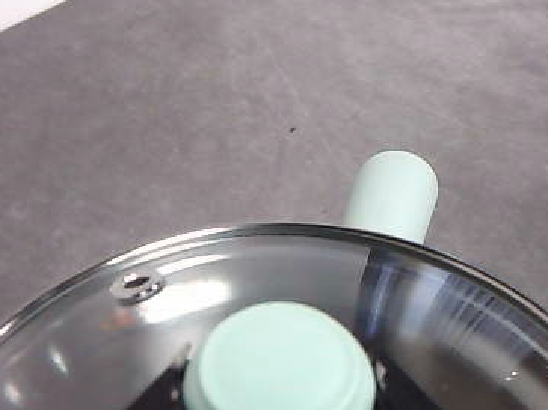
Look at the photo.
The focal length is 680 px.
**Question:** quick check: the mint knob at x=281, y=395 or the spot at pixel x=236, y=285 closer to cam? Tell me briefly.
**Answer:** The mint knob at x=281, y=395, by the look of it.

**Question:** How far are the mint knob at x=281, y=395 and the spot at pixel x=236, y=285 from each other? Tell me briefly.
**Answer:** ~3 inches

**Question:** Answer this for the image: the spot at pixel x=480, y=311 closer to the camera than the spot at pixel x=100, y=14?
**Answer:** yes

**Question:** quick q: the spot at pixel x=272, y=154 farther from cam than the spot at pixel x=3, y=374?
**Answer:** yes

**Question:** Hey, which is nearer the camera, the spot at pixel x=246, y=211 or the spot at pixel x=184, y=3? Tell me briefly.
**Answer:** The spot at pixel x=246, y=211, I think.

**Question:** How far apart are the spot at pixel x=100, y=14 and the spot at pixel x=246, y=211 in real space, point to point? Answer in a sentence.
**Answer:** I'd say 12 inches.

